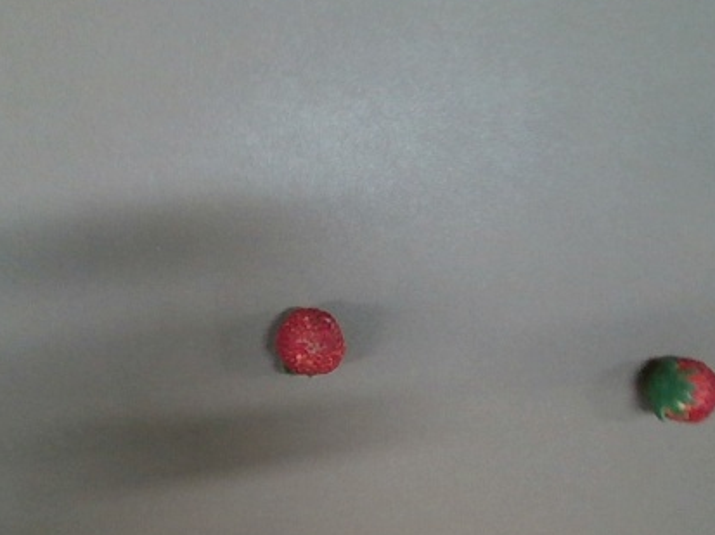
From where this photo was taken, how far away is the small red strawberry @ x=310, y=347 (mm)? 304
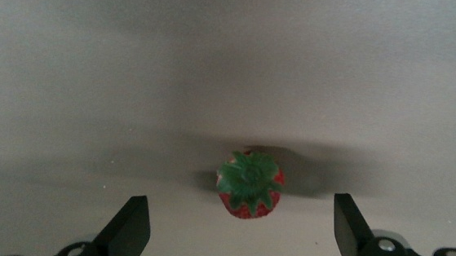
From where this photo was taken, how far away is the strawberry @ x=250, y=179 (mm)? 139
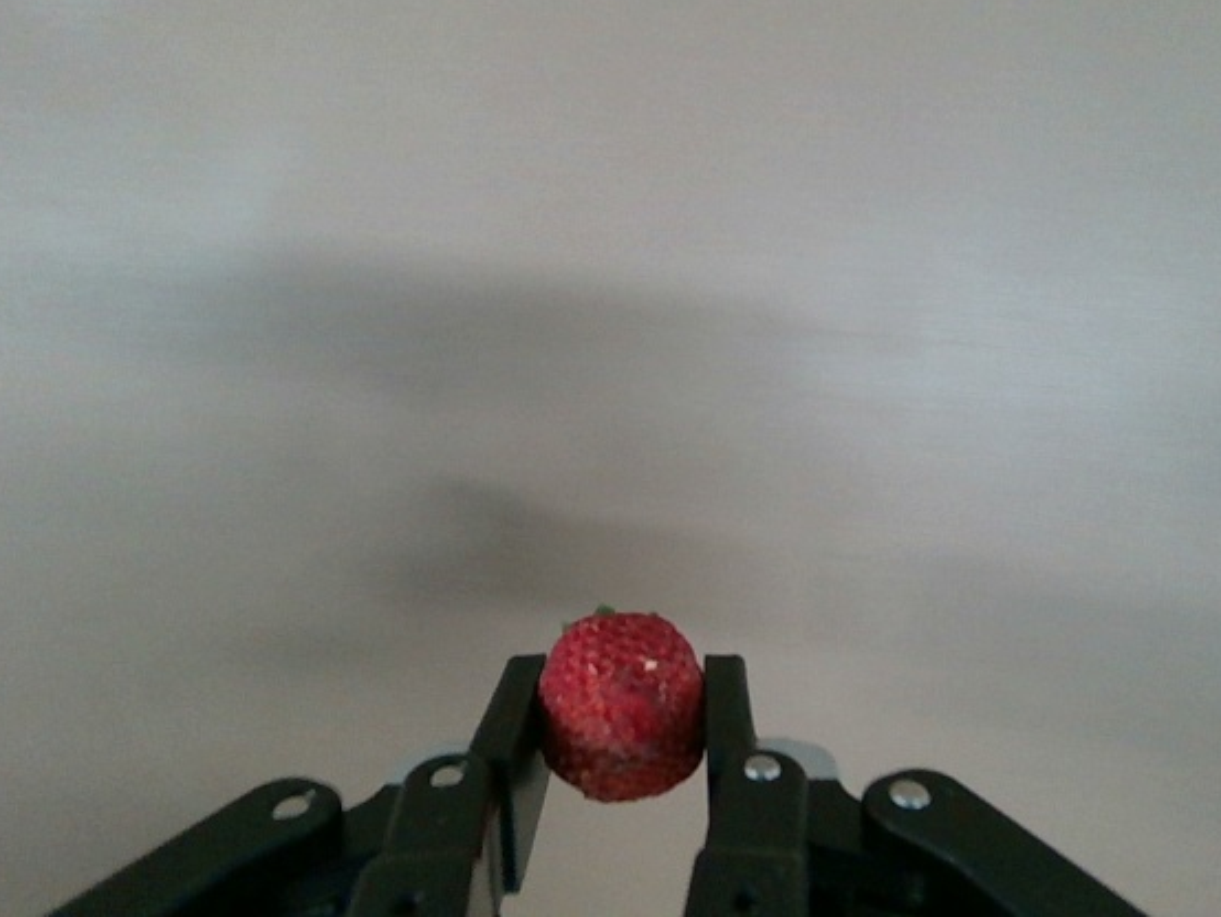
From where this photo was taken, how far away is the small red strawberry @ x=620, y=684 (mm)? 142
